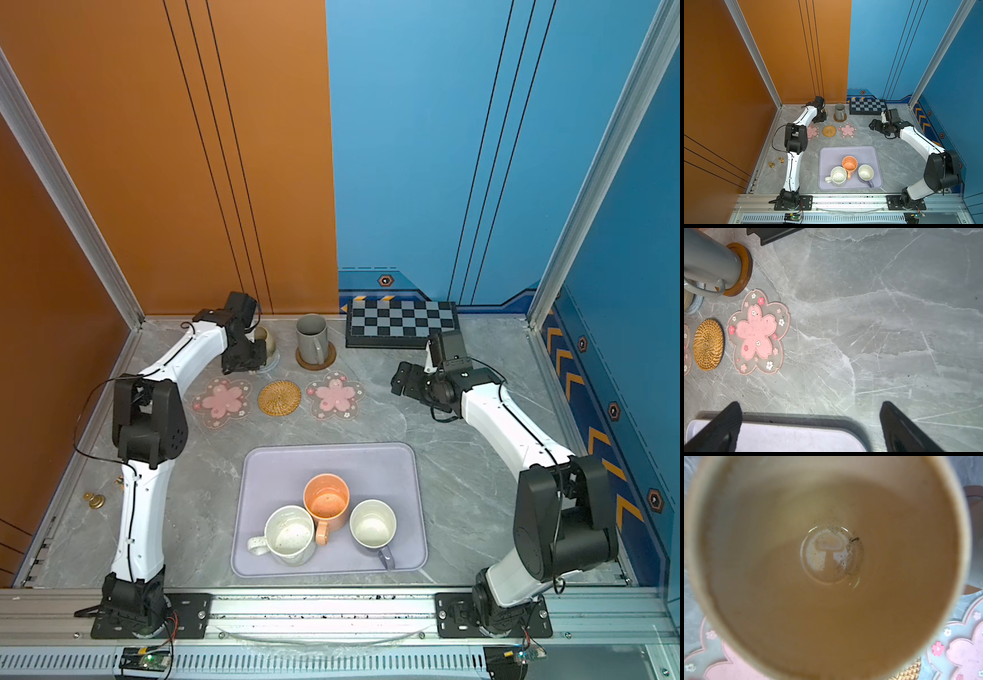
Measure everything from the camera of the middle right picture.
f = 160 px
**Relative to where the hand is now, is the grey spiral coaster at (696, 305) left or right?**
Left

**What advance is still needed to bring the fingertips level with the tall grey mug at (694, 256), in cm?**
19.4 cm

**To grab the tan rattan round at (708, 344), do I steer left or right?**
Left

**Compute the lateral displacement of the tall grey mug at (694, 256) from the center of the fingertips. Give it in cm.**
Left 18.3 cm

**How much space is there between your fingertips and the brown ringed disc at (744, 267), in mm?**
300 mm

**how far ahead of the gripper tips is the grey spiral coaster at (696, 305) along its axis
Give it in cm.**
29.2 cm

